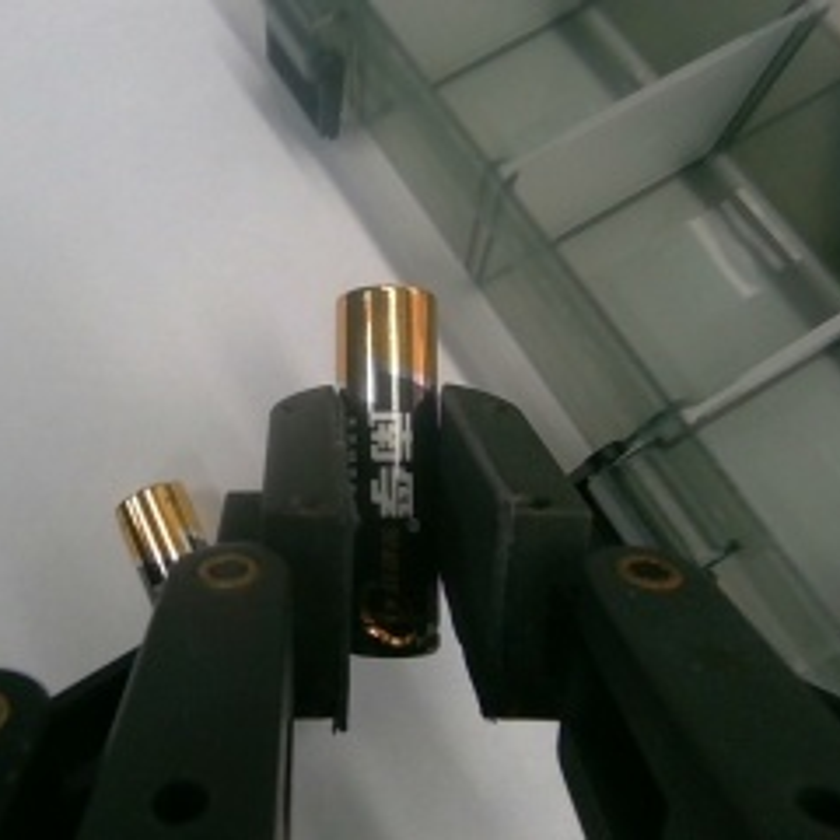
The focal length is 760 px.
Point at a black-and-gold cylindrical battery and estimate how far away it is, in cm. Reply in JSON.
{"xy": [386, 313], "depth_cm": 10.1}
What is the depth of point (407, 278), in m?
0.166
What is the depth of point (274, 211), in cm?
17.3
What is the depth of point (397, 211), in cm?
17.0
